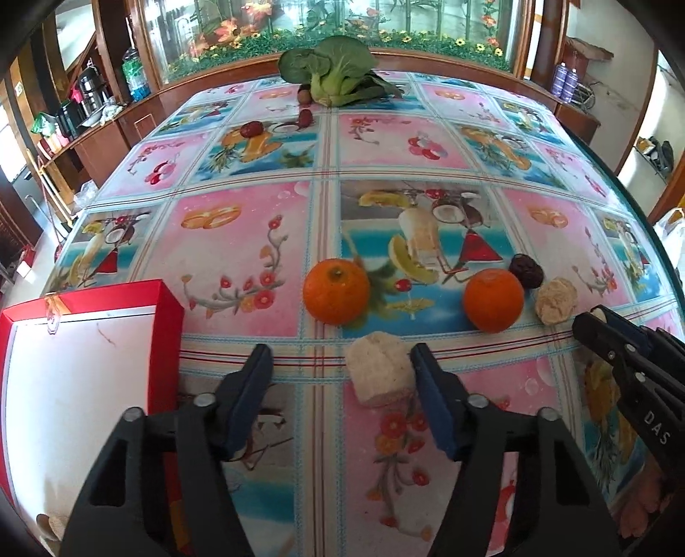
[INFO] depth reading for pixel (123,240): 0.17 metres
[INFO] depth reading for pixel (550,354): 0.11 metres
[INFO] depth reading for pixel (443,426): 0.07 metres
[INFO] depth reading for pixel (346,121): 0.26 metres
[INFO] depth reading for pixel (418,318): 0.13 metres
